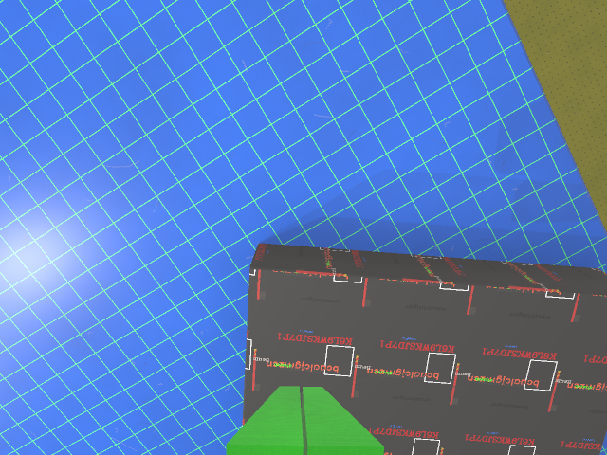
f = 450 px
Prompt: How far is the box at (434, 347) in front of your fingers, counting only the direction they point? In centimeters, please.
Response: 7.3

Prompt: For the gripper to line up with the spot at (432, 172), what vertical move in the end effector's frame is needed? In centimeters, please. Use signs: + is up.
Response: +6.7

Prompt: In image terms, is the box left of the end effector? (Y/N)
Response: N

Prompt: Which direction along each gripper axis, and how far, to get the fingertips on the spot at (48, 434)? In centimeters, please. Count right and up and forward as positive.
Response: (-16.8, -11.0, +12.3)

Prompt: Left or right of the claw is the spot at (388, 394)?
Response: right

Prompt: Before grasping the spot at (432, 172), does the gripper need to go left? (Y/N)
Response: N

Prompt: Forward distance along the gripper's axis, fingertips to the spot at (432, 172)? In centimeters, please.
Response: 11.4

